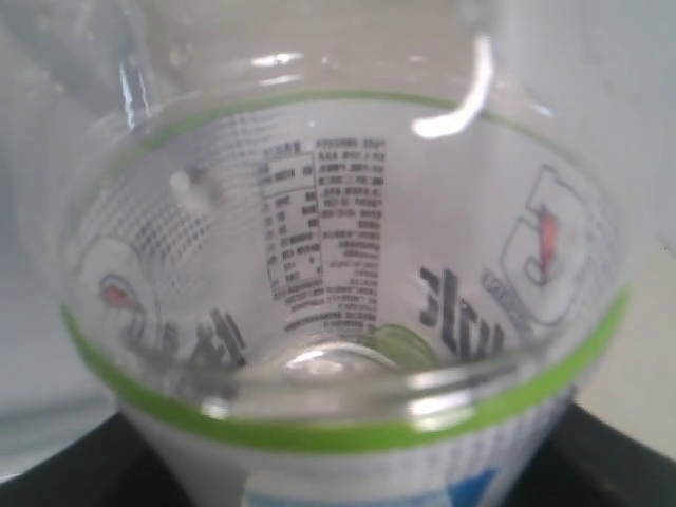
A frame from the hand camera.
* **distant one of the spot at pixel (664, 430), the spot at pixel (33, 346):** the spot at pixel (664, 430)
* **estimated depth of the spot at pixel (630, 369):** 293 mm
* **depth at the spot at pixel (21, 377):** 179 mm
* **depth to the spot at pixel (650, 353):** 307 mm
* **the spot at pixel (627, 371) depth from viewpoint:** 291 mm
